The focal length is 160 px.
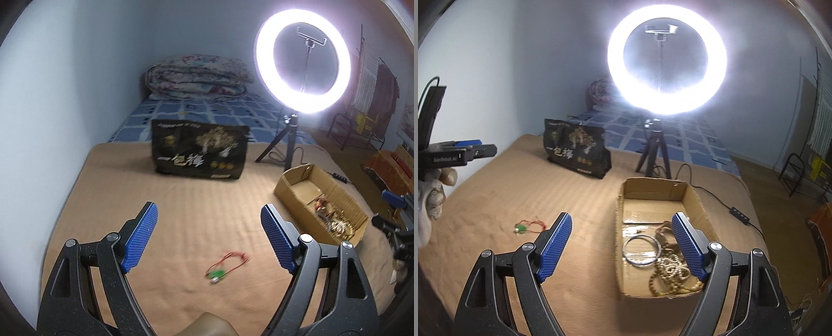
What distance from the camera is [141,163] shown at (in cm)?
44.2

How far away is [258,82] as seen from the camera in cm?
145.9

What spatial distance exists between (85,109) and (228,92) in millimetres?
918

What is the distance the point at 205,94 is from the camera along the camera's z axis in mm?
1029

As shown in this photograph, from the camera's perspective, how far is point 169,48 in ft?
3.539

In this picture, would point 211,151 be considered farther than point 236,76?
No

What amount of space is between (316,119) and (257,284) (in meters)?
2.248

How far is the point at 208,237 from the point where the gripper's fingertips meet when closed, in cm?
19.1

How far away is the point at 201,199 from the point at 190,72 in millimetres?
881

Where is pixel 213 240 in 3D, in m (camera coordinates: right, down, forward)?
(0.011, 0.150, 0.282)

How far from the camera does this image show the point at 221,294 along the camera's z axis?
0.646ft

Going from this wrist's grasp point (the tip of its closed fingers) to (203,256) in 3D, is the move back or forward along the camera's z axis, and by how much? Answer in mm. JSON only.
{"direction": "forward", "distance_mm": 122}

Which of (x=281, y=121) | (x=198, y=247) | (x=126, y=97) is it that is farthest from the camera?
(x=281, y=121)

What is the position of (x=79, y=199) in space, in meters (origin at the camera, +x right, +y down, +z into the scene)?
(-0.325, 0.093, 0.299)

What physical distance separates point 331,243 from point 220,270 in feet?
0.749

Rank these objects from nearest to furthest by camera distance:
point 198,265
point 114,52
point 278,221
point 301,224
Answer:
point 278,221
point 198,265
point 301,224
point 114,52

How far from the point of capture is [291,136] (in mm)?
378

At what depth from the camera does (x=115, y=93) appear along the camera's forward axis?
581 millimetres

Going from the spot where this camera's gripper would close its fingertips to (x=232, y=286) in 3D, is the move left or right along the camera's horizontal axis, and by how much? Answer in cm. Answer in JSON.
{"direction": "right", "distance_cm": 4.2}

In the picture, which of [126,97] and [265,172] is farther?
[126,97]

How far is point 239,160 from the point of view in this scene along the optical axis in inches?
15.45

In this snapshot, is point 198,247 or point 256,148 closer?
point 198,247

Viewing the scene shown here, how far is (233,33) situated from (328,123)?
179.4 cm

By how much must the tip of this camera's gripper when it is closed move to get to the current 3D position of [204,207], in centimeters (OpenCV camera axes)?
(-0.8, 6.4, 21.5)

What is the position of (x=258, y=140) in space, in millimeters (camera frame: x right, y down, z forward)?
(217, -97, 650)

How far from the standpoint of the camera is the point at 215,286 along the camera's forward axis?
20.8cm

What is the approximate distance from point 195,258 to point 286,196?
0.247 meters
